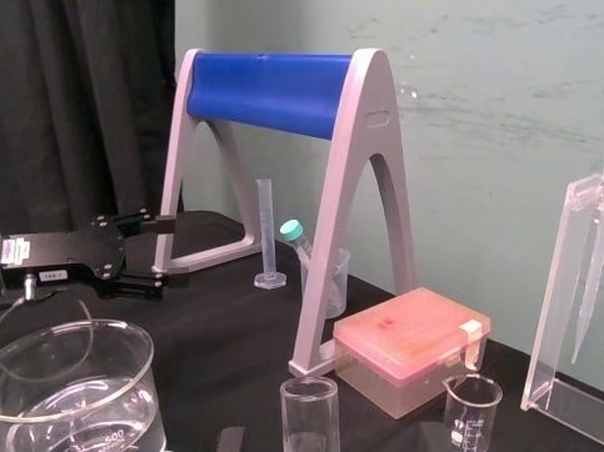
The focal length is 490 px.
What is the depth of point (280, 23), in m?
1.01
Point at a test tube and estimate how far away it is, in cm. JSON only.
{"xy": [269, 280], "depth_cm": 62.0}
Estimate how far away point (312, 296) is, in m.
0.42
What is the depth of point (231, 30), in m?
1.16
